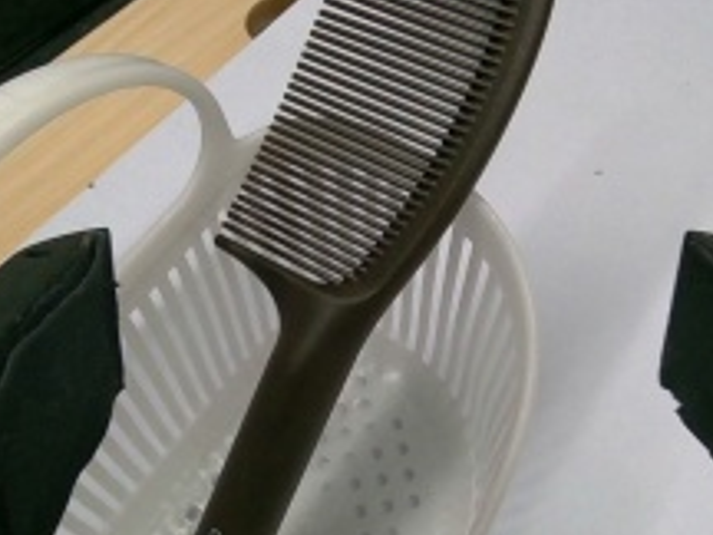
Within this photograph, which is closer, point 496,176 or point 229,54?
point 496,176

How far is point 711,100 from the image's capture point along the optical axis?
0.998 feet

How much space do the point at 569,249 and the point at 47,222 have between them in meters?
0.20

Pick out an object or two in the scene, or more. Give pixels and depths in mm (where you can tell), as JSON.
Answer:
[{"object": "arched handle", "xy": [24, 107], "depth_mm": 114}, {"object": "dark brown comb", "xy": [387, 123], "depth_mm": 157}, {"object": "white slatted basket", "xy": [503, 321]}]

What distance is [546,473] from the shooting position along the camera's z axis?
0.722 ft

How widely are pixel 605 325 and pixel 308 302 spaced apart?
0.429 ft

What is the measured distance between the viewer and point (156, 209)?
28.3cm

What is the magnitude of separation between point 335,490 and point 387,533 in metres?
0.02

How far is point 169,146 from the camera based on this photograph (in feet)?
0.98

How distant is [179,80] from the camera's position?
0.454 ft

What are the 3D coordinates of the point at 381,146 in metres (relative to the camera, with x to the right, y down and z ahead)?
(0.005, -0.026, 0.158)

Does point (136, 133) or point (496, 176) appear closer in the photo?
point (496, 176)

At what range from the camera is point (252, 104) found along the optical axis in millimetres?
310

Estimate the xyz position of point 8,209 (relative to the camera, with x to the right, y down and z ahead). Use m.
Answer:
(-0.145, -0.024, 0.294)

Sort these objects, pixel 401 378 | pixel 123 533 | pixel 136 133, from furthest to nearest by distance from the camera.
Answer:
pixel 136 133 > pixel 401 378 > pixel 123 533

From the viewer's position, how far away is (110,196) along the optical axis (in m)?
0.29

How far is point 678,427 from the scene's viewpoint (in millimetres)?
226

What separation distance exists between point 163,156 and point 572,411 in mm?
187
